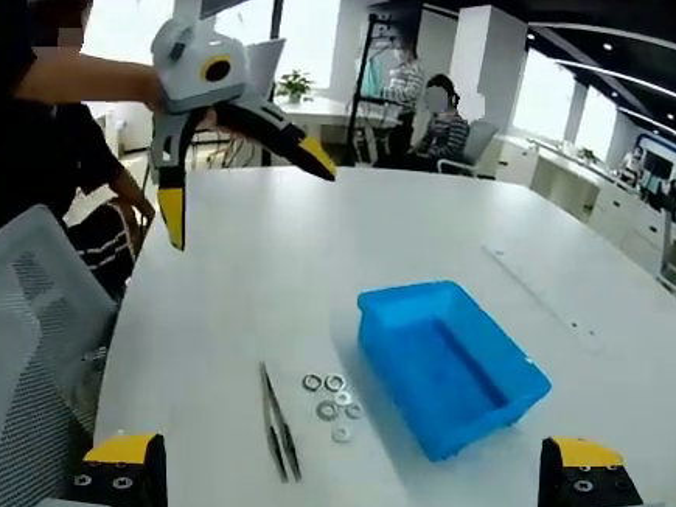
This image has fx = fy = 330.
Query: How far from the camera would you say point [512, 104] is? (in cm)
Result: Depth: 382.8 centimetres.
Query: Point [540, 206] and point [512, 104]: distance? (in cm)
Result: About 393.6 centimetres apart.
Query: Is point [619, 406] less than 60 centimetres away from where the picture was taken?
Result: yep
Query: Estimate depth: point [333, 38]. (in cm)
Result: It's roughly 360.7 centimetres from the lens.
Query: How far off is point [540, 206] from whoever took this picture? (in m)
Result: Depth: 0.918 metres.
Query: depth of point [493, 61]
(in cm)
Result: 342.0 centimetres, roughly.
